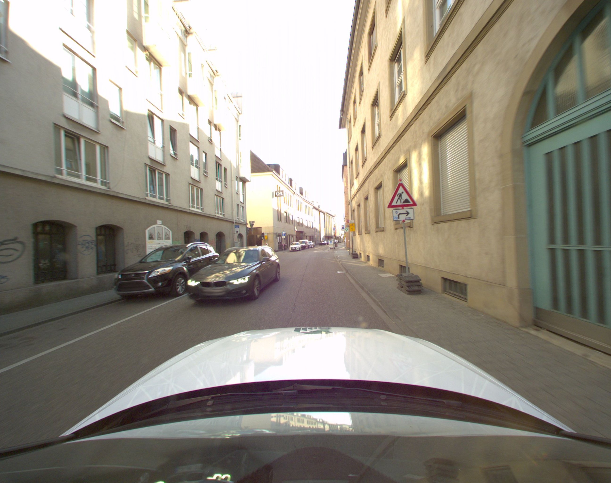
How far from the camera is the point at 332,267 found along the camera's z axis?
13360 millimetres

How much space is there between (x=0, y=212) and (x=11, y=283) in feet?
5.72

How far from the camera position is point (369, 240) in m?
13.2

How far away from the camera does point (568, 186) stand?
2.95m

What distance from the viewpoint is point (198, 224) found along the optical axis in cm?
1456

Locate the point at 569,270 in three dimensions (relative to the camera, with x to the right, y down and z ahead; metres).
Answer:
(3.39, 0.39, 2.98)

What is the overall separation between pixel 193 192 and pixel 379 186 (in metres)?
11.7

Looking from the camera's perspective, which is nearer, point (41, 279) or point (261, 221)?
point (41, 279)

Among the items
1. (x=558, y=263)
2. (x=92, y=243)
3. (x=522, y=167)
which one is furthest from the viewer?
(x=92, y=243)

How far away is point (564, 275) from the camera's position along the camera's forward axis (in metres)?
3.05

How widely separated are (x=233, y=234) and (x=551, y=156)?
65.4 feet

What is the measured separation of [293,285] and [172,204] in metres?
8.37

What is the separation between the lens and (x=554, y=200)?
3147 millimetres

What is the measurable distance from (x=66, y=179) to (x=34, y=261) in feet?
8.47

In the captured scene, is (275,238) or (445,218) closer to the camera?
(445,218)

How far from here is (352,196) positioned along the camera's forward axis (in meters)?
19.5

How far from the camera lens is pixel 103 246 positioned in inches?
361

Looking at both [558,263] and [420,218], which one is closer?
[558,263]

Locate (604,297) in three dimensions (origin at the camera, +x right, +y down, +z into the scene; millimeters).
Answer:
(3392, 645, 2631)

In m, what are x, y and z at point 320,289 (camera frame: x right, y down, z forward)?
(0.34, 1.55, 7.29)

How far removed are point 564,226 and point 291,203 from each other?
46.2 meters

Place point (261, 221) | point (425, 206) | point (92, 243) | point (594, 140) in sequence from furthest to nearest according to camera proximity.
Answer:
point (261, 221), point (92, 243), point (425, 206), point (594, 140)

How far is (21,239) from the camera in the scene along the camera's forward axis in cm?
593
